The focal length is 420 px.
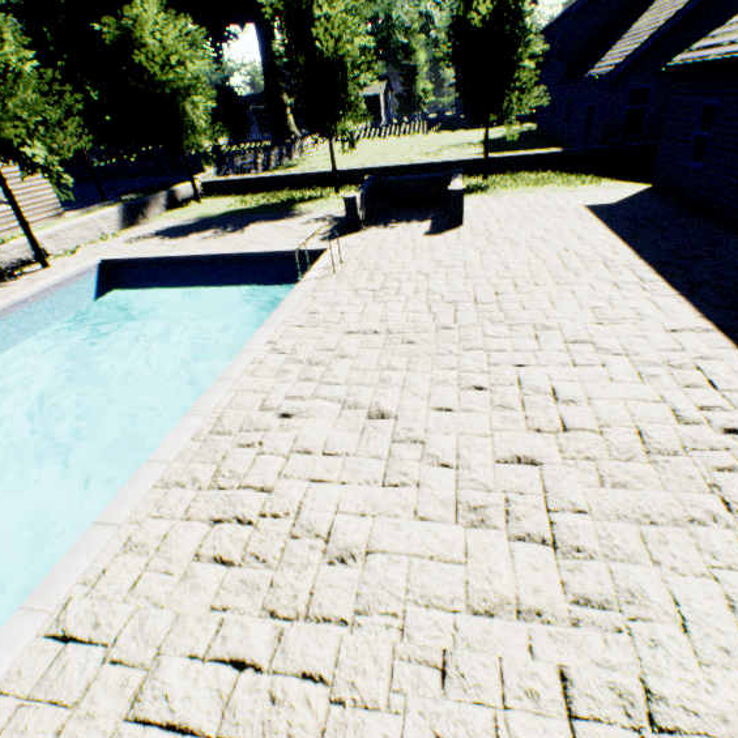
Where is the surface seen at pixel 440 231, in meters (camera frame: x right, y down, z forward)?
(2.09, -3.99, 11.89)

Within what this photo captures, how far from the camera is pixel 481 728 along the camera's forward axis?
2.65m

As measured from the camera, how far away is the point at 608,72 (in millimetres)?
17216

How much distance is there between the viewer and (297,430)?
521 centimetres

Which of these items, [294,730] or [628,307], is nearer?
[294,730]

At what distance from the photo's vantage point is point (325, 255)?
11.0 m

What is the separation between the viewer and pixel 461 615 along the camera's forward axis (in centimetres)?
319

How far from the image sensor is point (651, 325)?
632 centimetres

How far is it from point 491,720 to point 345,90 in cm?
1794

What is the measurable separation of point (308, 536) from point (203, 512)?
118cm

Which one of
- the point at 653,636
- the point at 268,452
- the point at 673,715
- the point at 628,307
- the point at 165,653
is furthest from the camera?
the point at 628,307

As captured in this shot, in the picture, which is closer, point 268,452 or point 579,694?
point 579,694

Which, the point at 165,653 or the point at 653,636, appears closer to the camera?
the point at 653,636

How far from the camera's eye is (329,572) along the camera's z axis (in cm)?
361

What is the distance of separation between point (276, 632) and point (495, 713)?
1.61 m

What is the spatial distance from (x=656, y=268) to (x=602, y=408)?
5008 mm

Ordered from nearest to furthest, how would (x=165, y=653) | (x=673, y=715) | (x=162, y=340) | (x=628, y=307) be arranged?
(x=673, y=715) < (x=165, y=653) < (x=628, y=307) < (x=162, y=340)

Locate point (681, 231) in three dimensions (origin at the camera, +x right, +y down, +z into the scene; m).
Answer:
(7.50, -3.31, 9.73)

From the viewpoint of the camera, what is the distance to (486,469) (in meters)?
4.34

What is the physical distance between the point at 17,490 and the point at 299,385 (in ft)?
19.7

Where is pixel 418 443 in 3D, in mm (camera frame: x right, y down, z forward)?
(571, 836, 4773)

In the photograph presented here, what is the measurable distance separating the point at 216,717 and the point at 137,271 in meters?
13.2

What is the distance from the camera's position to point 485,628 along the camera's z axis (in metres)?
3.10
